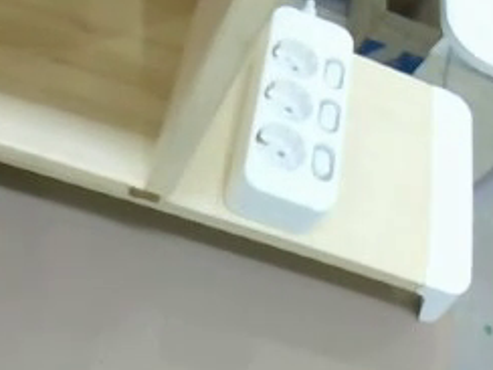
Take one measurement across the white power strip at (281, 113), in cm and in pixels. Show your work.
True span ≈ 7.2 cm
Endpoints: (248, 107), (344, 125)
Span in the image = √((344 − 248)² + (125 − 107)²) = 98 px
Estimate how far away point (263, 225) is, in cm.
51.7
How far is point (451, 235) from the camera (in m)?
0.558
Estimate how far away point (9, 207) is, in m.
0.525
